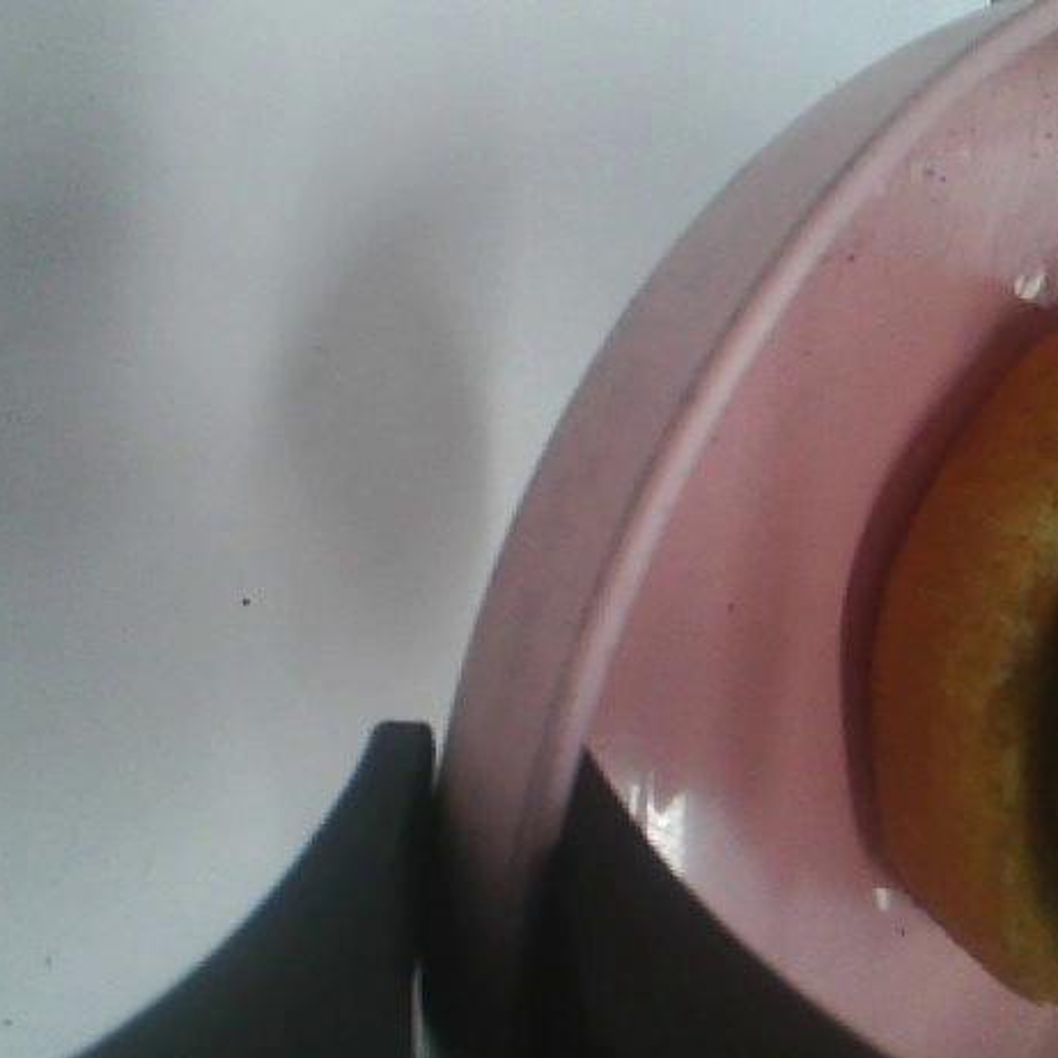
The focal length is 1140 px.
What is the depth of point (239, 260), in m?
0.19
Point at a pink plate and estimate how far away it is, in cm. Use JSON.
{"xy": [744, 577], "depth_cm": 14.0}
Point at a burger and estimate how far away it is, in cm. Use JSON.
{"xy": [1001, 691], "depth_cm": 13.6}
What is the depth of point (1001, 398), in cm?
15.1
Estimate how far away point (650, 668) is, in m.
0.13
